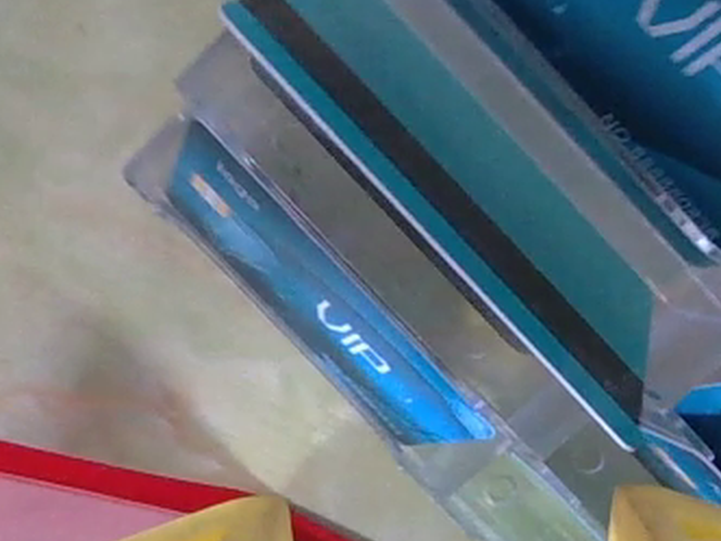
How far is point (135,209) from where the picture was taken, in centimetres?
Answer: 21.6 cm
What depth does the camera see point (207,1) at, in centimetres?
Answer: 20.8 cm
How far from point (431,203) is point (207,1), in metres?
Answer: 0.114 m
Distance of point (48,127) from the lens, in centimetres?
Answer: 21.5 cm
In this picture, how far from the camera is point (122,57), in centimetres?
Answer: 21.1 cm
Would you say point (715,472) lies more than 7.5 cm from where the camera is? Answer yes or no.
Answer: Yes
